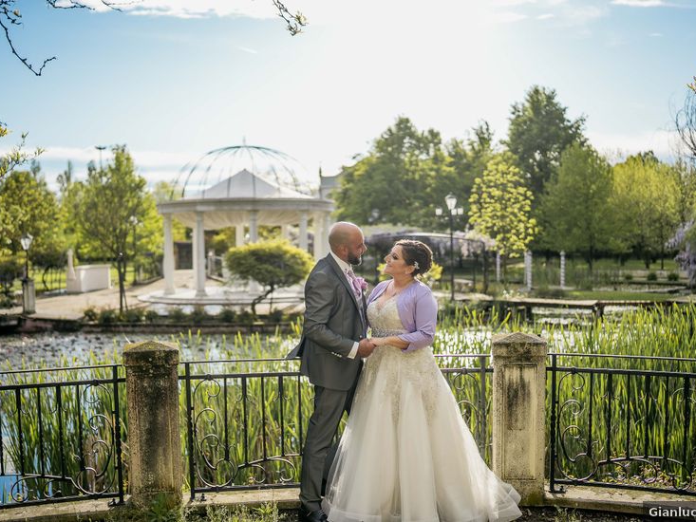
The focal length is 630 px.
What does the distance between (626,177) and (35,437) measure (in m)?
40.5

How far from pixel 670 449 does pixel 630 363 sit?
6.07ft

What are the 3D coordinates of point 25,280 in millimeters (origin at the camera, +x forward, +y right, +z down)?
(23940, -12320, 742)

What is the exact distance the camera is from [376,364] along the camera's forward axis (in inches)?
180

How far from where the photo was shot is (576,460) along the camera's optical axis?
6.36 m

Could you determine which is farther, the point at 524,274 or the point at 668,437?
the point at 524,274

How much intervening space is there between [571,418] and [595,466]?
136cm

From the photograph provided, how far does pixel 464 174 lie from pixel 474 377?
43.0 m

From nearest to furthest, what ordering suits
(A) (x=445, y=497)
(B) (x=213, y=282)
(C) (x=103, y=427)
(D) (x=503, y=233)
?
(A) (x=445, y=497)
(C) (x=103, y=427)
(D) (x=503, y=233)
(B) (x=213, y=282)

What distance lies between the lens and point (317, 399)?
4617 mm

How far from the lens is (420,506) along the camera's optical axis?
4.24 meters

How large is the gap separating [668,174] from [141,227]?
33017mm

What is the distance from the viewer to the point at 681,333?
27.1ft

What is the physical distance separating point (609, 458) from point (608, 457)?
0.09 m

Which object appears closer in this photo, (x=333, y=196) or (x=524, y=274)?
(x=524, y=274)

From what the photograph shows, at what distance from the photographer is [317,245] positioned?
31.9 m

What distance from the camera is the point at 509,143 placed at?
4756 centimetres

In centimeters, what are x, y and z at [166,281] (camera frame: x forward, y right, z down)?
(3101, -896, 101)

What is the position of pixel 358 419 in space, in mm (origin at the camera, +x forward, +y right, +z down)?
(4524, 75, 1138)

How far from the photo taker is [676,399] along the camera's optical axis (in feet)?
21.5

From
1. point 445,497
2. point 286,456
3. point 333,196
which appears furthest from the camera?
point 333,196

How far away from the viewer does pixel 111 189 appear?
37.1m

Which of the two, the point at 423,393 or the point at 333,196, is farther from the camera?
the point at 333,196
